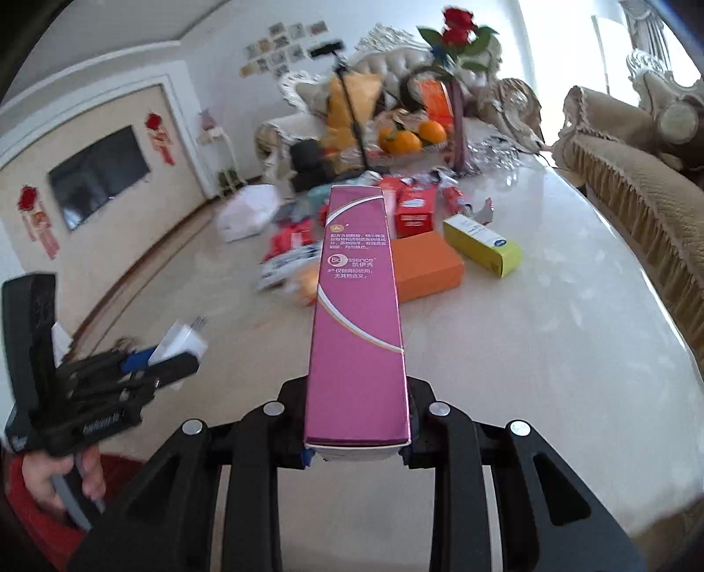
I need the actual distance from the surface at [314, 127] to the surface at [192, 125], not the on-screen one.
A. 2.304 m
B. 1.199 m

A.

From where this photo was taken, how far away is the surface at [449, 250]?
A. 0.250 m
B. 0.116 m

A.

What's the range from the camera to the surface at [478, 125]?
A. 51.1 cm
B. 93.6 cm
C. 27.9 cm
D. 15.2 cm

B.

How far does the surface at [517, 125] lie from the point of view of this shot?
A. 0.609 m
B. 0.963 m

B.

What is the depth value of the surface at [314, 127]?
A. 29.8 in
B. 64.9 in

B.

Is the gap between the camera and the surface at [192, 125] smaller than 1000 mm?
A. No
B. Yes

A.

